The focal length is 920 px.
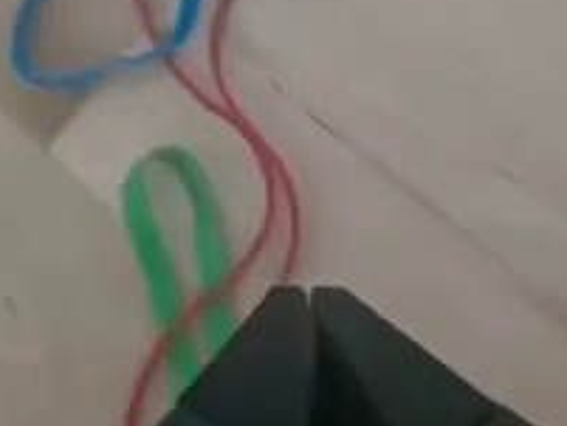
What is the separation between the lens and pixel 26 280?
206 millimetres

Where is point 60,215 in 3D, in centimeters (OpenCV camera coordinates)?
(-5.1, 0.1, 20.5)

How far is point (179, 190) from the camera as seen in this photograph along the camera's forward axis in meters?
0.203

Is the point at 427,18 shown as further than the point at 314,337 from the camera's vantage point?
Yes

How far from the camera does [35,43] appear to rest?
206 millimetres

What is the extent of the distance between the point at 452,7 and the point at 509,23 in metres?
0.012

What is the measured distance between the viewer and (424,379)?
0.083 meters

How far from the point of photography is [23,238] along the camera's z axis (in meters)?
0.206

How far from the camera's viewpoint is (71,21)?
205 mm

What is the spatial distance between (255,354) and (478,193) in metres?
0.119

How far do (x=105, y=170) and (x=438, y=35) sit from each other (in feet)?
0.257

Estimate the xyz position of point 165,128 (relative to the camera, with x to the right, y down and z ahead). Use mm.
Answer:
(-27, -19, 203)

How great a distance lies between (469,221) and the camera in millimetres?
197

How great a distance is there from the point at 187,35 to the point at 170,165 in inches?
1.14

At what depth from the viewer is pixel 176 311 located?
0.203 meters

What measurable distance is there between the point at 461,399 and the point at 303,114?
0.417 ft

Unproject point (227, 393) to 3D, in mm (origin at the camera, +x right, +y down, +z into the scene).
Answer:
(-5, 15, 78)

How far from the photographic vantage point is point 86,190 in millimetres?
204
